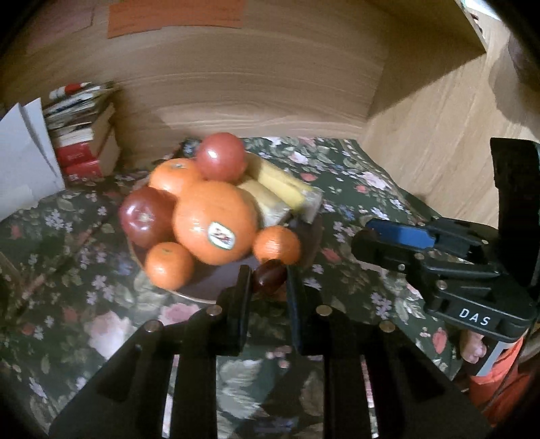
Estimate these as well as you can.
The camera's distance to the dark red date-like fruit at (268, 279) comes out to 4.4 in.
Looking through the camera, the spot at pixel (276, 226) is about 6.4 in away.
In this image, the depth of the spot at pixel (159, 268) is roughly 4.7 in.
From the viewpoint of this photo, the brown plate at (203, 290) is 5.5 in away.
